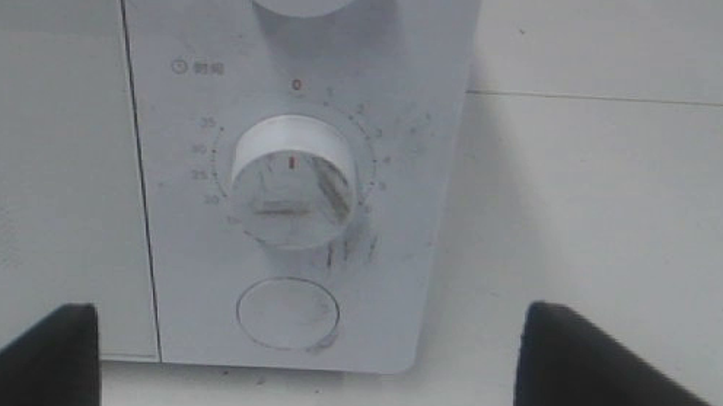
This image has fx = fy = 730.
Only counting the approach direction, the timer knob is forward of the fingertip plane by 8.6 cm.
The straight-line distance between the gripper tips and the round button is 13.6 cm.
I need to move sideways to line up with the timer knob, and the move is 0.3 cm to the left.
